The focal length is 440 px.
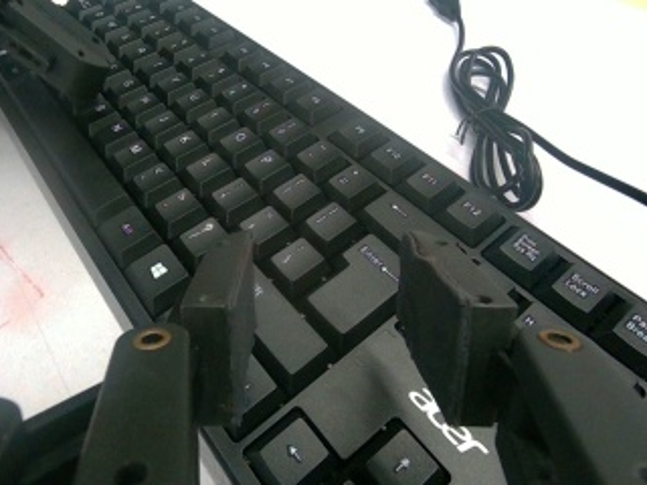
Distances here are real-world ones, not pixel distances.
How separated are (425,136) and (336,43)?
0.097 metres

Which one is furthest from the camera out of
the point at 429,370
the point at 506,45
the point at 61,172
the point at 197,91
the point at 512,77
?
the point at 506,45

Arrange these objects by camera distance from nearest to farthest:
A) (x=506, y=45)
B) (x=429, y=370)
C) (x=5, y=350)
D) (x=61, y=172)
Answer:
(x=429, y=370), (x=5, y=350), (x=61, y=172), (x=506, y=45)

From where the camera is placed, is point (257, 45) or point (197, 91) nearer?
point (197, 91)

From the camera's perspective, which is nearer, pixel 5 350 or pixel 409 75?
pixel 5 350

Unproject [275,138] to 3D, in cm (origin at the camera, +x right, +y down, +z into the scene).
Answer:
(-2.0, -4.3, 18.1)

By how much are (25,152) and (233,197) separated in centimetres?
12.6

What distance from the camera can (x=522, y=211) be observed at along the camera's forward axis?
0.179 meters

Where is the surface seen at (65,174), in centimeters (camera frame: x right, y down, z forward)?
(-10.7, -2.8, 17.3)

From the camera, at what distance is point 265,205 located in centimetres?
16.4

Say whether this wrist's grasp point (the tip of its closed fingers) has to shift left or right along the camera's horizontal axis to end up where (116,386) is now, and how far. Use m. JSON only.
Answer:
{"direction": "left", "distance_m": 0.028}

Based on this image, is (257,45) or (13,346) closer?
(13,346)

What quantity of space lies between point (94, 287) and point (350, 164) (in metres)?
0.110

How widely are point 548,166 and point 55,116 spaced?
9.01 inches

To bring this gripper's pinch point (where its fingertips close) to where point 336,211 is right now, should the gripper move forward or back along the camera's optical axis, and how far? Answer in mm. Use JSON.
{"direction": "forward", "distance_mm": 44}

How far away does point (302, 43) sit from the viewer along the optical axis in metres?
0.270

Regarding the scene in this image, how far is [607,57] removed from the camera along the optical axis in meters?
0.267

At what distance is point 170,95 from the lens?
0.659ft

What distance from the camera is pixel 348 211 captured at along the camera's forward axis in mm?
161

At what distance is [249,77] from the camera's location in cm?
21.4

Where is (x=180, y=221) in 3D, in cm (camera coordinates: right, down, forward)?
(-5.2, -0.8, 15.5)

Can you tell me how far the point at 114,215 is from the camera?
16.2 centimetres

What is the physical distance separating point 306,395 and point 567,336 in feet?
0.237

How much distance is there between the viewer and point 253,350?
0.433 feet

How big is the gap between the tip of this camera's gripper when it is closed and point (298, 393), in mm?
39

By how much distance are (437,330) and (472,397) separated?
12 mm

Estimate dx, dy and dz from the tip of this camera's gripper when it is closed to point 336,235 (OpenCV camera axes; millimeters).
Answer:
(4, -9, 38)
